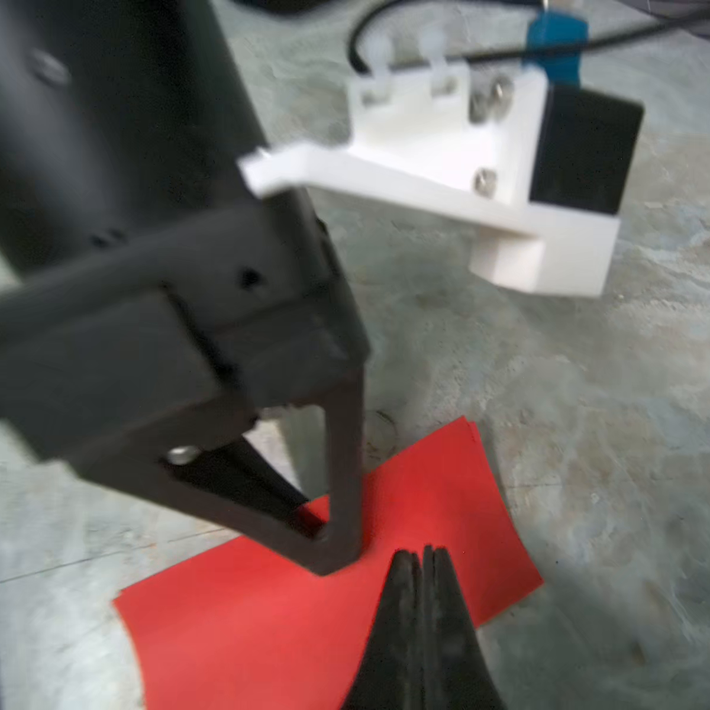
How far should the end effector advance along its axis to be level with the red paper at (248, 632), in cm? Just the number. 1.3
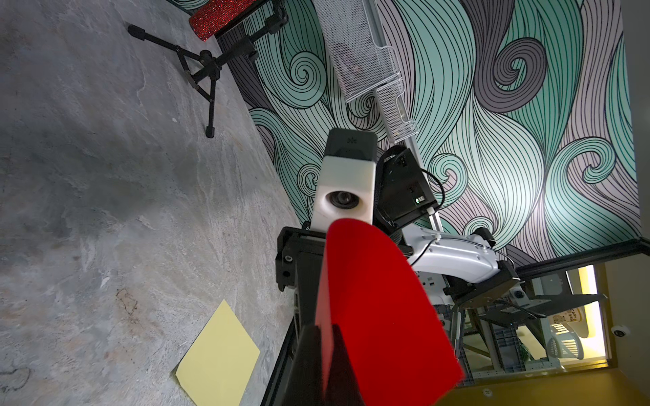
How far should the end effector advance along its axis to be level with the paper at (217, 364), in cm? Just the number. 13.5
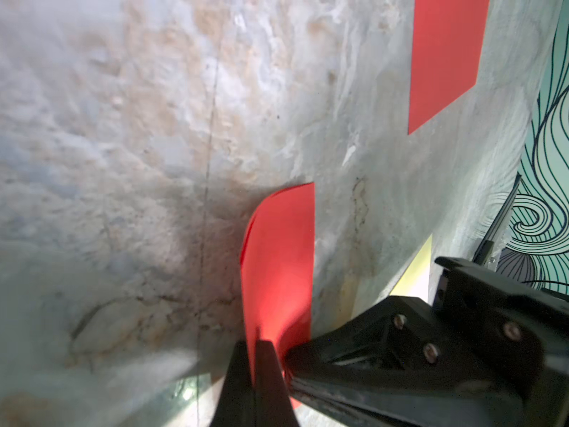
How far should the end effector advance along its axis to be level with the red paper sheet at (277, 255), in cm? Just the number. 1.8
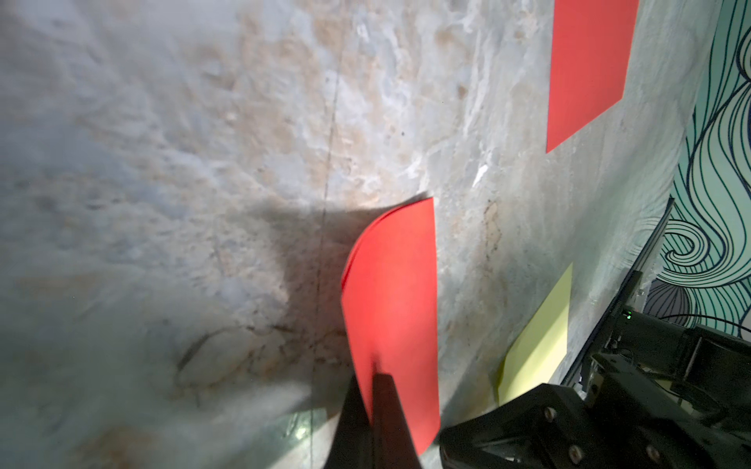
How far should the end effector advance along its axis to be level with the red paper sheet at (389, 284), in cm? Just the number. 1.5
